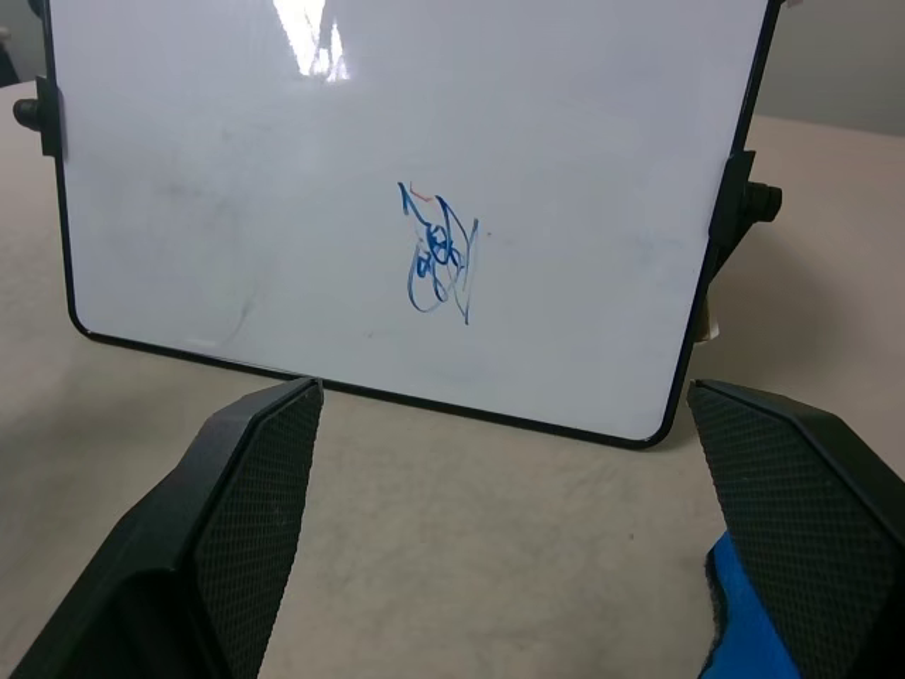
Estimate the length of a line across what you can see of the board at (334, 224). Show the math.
True span ≈ 29.4 cm
Endpoints: (61, 224), (752, 224)
Span in the image = 752 - 61 = 691 px
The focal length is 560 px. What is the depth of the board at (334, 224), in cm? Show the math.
Distance = focal length * true span / span in the image = 560 * 29.4 / 691 = 23.8 cm
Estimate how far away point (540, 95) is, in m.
0.197
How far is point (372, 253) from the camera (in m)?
0.227
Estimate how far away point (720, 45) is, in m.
0.180
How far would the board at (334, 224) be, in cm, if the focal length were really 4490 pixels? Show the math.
Distance = focal length * true span / span in the image = 4490 * 29.4 / 691 = 191.0 cm
